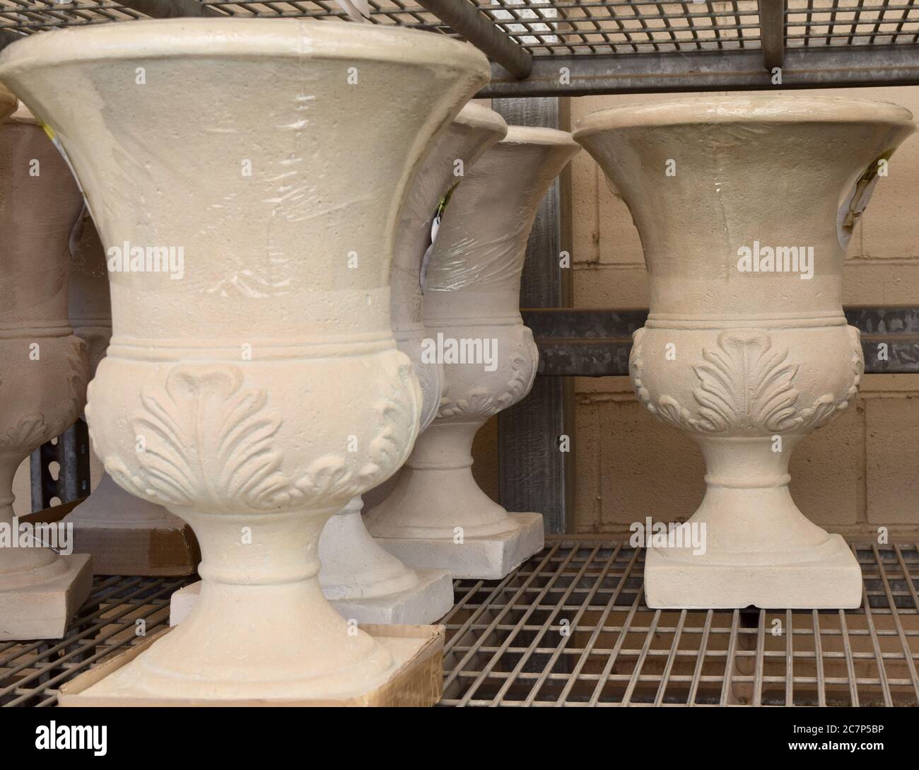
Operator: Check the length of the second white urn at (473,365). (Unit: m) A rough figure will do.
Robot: From one end to the other, the second white urn at (473,365) is roughly 0.5m.
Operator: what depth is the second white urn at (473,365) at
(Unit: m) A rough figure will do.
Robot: The second white urn at (473,365) lies at roughly 2.4m from the camera.
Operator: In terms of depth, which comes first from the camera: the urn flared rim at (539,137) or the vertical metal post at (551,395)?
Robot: Checking the urn flared rim at (539,137) against the vertical metal post at (551,395), the one with less depth is the urn flared rim.
